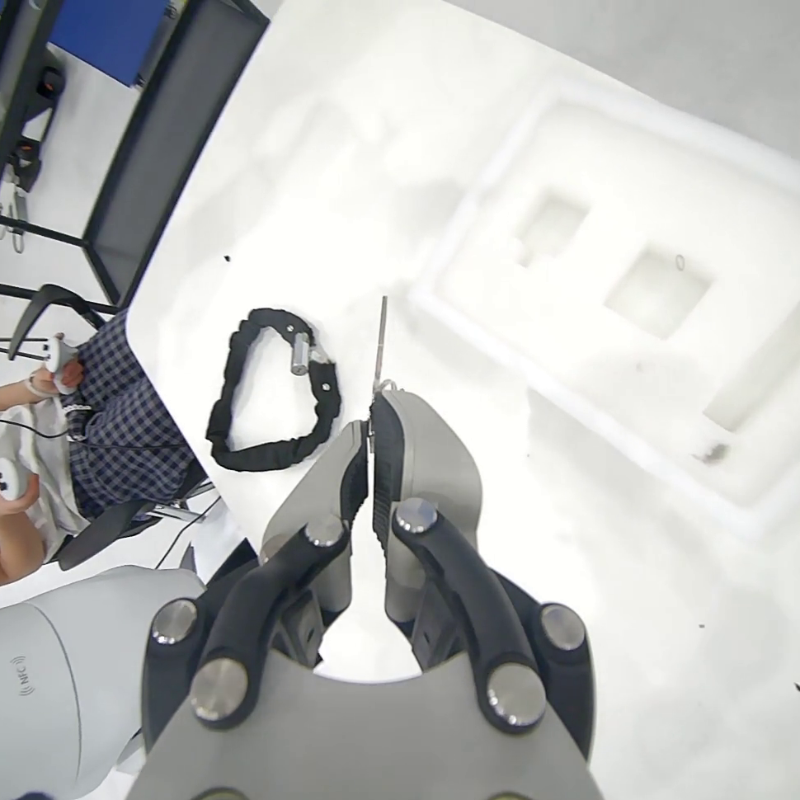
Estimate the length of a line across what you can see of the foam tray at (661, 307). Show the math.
Actual size ≈ 21.4 cm
Opposite edges: (591, 429), (779, 154)
Size in the image = √((779 - 591)² + (429 - 154)²) = 333 px
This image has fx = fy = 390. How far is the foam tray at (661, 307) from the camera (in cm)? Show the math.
Depth = focal length × actual size / size in the image = 390 × 21.4 / 333 = 25.1 cm
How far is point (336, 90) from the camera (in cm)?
43.5
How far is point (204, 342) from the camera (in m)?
0.558
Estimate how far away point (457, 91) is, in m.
0.363
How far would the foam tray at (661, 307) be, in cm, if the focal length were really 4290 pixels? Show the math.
Depth = focal length × actual size / size in the image = 4290 × 21.4 / 333 = 275.7 cm
